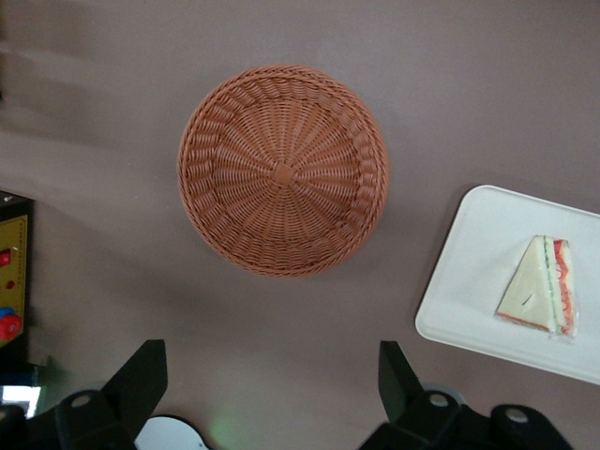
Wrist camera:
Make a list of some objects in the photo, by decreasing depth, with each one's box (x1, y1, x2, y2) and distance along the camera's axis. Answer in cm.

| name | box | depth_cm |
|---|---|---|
| wrapped sandwich | [496, 235, 578, 337] | 57.0 |
| yellow black control box | [0, 191, 33, 348] | 56.4 |
| white tray | [415, 186, 600, 384] | 54.7 |
| brown wicker basket | [178, 66, 388, 277] | 54.3 |

